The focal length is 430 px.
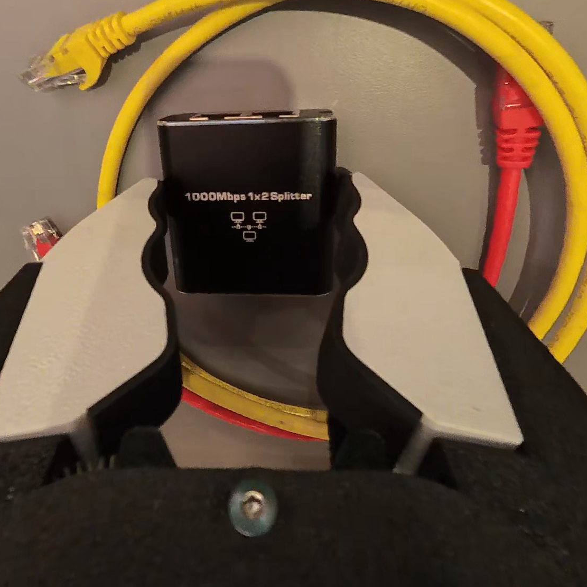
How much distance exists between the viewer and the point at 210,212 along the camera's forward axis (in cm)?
12.9

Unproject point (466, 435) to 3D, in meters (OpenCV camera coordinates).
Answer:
(0.024, 0.019, 0.069)

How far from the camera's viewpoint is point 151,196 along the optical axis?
107 millimetres

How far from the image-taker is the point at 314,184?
124mm

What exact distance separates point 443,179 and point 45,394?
12.7 cm

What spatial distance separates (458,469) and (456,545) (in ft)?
0.04

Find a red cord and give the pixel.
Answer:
(512, 140)

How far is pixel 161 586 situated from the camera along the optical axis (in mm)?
49

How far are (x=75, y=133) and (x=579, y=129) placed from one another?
0.15 meters

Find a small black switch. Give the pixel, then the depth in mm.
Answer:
[248, 244], 135 mm

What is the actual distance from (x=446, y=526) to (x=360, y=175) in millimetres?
89

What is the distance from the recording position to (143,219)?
100mm

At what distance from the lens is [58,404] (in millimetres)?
66

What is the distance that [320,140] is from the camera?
0.12 metres

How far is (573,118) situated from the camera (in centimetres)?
11.4

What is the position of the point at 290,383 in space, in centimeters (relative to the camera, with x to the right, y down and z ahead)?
(-0.2, 3.3, 18.6)
